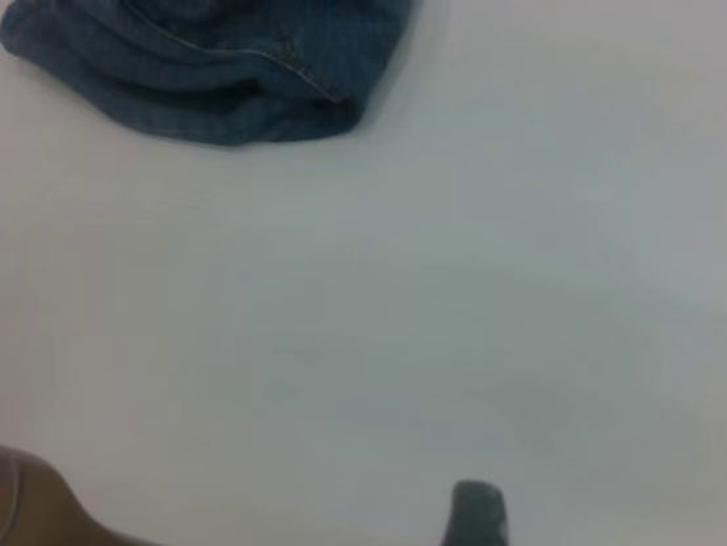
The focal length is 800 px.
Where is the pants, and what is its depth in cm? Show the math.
Location: (197, 66)
Edges: (49, 72), (383, 72)
Span in pixels = 383 - 49 = 334 px
Physical span ≈ 22.0 cm
Depth = focal length · physical span / span in pixels = 800 · 22.0 / 334 = 52.7 cm
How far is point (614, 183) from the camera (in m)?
0.491
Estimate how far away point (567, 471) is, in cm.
40.4
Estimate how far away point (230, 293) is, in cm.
46.0
